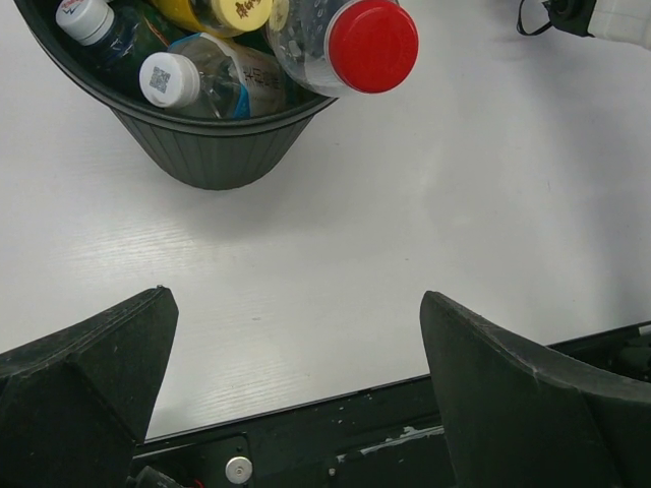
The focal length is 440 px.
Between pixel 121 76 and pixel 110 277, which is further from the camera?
pixel 110 277

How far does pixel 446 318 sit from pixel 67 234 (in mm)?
484

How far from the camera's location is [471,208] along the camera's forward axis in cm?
59.9

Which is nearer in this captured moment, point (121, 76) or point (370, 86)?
point (370, 86)

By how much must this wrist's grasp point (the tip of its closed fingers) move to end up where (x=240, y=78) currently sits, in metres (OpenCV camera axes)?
(-0.042, -0.120, 0.121)

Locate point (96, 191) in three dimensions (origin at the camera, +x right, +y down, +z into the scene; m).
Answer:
(-0.262, -0.060, 0.492)

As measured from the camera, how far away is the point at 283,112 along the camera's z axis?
0.251m

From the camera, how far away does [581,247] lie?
633mm

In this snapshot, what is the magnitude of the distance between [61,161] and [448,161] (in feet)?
1.563

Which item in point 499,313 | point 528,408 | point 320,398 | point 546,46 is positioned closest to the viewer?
point 528,408

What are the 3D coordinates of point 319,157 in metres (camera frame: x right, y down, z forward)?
(-0.008, -0.109, 0.558)

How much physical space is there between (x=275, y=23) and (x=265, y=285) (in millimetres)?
336

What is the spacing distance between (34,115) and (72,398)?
518mm

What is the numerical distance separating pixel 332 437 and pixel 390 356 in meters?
0.120

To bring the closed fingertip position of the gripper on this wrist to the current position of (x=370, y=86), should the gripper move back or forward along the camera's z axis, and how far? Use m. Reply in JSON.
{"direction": "forward", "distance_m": 0.021}

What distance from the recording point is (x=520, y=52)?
64.3 centimetres

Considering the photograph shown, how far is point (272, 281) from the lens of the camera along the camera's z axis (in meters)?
0.529

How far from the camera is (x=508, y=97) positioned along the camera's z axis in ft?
2.068

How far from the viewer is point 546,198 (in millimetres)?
628

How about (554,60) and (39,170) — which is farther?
(554,60)

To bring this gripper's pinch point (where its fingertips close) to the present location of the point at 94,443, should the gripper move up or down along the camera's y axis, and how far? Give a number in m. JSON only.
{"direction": "down", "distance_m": 0.026}

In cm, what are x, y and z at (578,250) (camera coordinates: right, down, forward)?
(35.6, 0.9, 63.1)

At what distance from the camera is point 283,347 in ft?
1.717

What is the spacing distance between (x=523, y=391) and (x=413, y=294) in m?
0.499

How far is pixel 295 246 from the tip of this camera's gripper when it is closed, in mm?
391

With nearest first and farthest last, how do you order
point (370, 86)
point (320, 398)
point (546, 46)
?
point (370, 86) → point (320, 398) → point (546, 46)

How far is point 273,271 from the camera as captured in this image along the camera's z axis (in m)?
0.530
